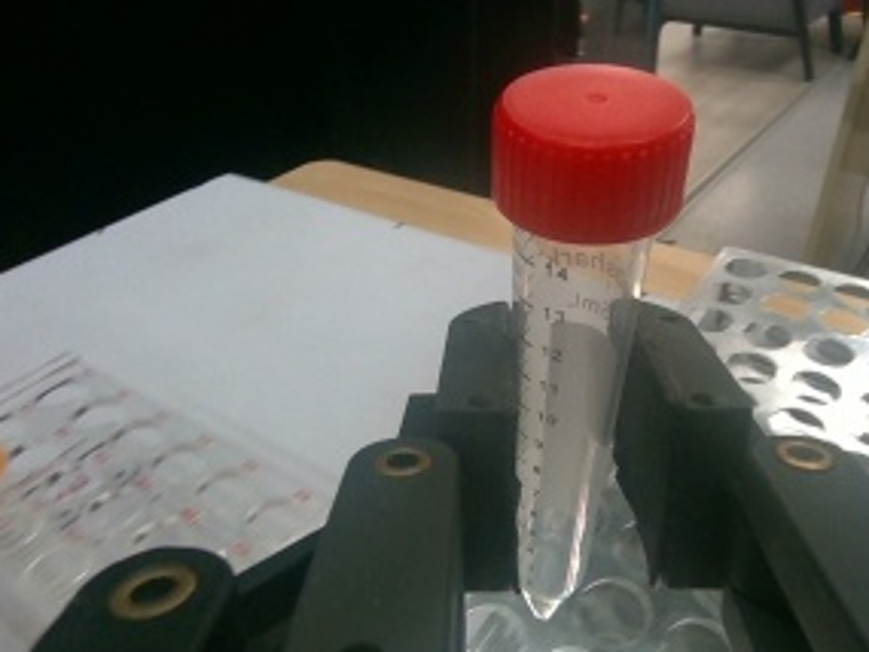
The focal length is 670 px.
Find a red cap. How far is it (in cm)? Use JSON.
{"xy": [593, 123], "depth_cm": 5.8}
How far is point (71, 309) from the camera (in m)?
0.427
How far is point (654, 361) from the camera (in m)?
0.080
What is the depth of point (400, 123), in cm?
128.5
